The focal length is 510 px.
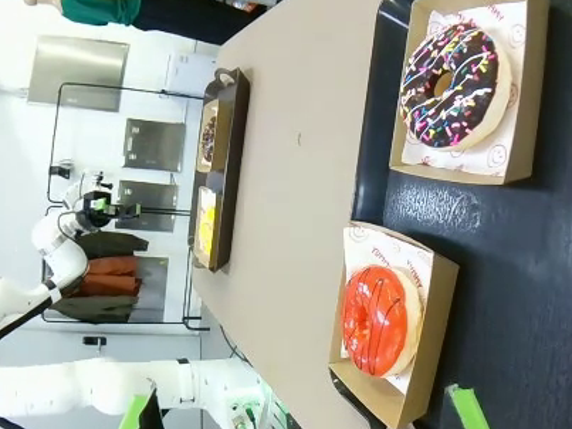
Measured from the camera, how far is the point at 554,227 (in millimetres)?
292

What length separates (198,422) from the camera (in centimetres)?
454.5

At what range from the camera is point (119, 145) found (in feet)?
13.750

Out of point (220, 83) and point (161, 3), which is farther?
point (161, 3)

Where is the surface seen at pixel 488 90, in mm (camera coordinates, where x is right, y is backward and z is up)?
(131, -312, 82)

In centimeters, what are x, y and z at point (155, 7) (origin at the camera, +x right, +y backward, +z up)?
(-74.3, -274.6, 119.3)

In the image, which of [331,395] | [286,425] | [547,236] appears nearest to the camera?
[547,236]

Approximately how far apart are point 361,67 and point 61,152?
157.09 inches

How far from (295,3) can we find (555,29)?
529mm

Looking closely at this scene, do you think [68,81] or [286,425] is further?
[68,81]

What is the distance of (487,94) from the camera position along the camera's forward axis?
313 mm

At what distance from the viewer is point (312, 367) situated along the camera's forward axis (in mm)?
593

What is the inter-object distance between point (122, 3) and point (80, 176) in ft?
6.146

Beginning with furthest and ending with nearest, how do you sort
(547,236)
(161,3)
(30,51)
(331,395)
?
(30,51) > (161,3) > (331,395) > (547,236)

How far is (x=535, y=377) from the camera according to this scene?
0.290m

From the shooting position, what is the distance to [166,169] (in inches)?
171.23

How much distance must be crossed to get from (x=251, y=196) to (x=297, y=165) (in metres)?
0.187

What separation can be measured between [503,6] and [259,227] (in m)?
0.561

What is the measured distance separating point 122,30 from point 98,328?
101.61 inches

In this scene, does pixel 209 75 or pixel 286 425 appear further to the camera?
pixel 209 75

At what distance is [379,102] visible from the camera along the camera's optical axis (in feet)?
1.540

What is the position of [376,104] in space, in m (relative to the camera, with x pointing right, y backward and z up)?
(0.084, -0.470, 0.103)

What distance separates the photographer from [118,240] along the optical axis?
4144 millimetres
